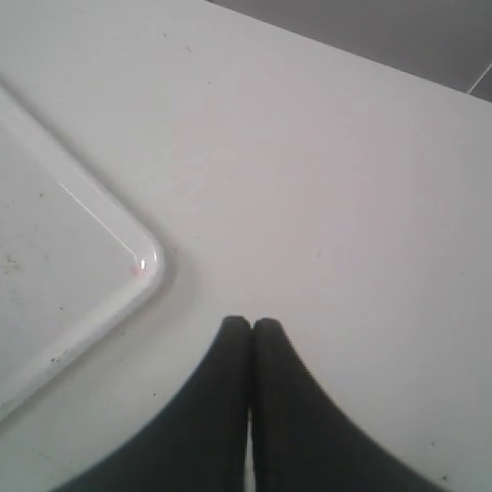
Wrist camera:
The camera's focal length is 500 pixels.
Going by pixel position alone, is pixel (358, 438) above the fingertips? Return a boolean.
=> false
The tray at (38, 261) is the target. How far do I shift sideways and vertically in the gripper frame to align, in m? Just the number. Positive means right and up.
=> (-0.133, -0.064)
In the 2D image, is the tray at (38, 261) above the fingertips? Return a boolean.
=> true
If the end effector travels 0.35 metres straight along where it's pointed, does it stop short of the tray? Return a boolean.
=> false
